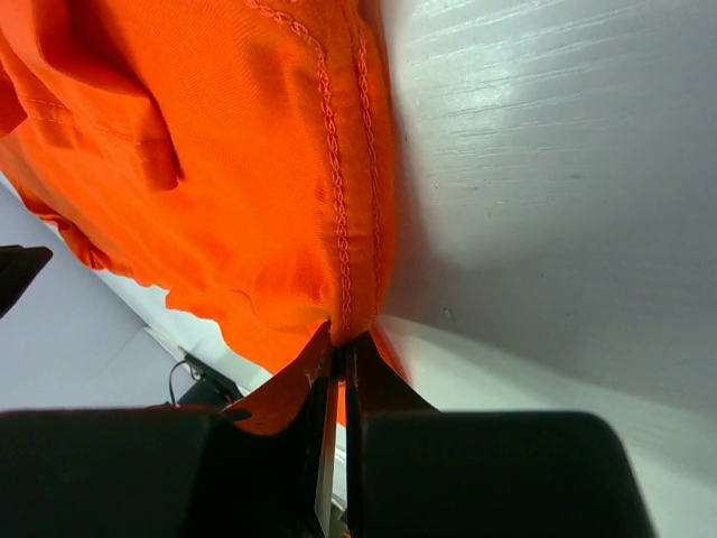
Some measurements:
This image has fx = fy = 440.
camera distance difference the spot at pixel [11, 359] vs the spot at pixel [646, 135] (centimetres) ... 68.1
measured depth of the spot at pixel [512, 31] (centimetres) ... 6.3
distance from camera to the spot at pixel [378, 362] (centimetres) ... 10.4
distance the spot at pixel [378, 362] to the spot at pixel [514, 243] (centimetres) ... 4.1
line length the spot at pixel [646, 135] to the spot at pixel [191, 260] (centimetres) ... 22.0
